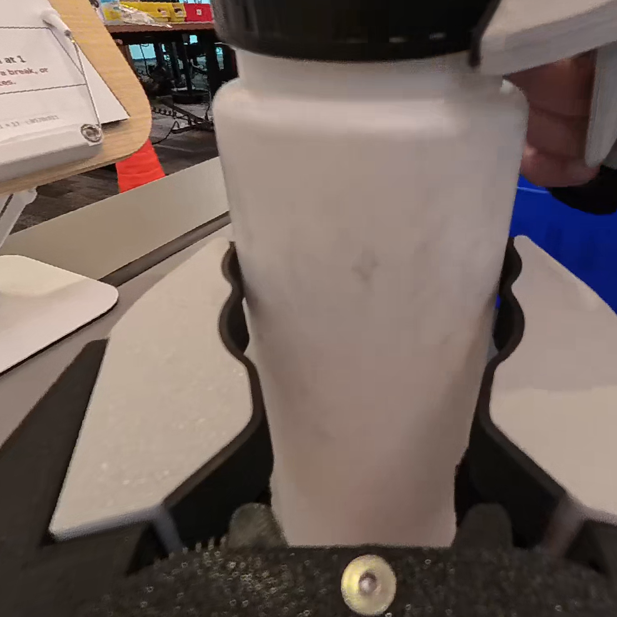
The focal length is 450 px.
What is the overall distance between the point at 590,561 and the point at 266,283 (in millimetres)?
77

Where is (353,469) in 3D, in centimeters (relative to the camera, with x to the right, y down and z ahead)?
(1.3, 4.2, 12.2)

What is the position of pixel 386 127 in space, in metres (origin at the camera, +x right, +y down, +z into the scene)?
(0.013, -0.031, 0.072)

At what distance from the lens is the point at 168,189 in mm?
592

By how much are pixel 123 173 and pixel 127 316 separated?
1.98 metres

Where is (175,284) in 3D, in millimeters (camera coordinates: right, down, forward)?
(-29, -6, 109)

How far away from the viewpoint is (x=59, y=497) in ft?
0.23

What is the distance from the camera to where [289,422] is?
125 mm

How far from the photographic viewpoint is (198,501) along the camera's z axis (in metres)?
0.07

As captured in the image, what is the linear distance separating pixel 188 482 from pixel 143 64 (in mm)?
5706

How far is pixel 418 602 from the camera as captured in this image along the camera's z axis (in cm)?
4.9

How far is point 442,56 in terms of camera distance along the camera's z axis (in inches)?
2.71

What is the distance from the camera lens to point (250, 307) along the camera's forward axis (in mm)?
118

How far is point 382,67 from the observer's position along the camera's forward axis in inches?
2.74

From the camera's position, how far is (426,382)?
10.7 cm
